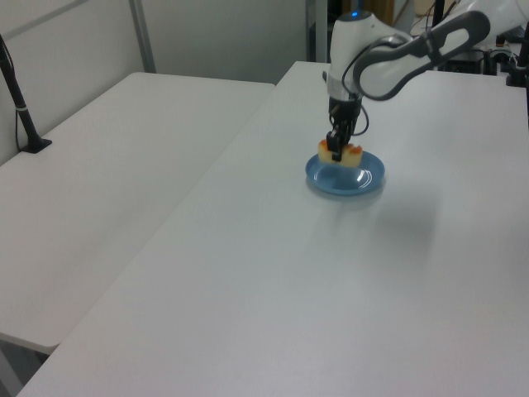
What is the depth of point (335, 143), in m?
1.176
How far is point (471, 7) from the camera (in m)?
0.873
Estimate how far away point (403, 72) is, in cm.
94.7
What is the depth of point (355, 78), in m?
1.013
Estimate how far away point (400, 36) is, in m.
1.024
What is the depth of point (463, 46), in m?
0.897
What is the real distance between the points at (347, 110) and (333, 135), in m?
0.065
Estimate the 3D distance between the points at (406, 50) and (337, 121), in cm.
27.3
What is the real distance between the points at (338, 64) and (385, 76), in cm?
15.0
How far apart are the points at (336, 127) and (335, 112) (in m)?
0.037
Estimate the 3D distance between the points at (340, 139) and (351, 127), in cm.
4.7
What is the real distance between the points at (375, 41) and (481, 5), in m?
0.223
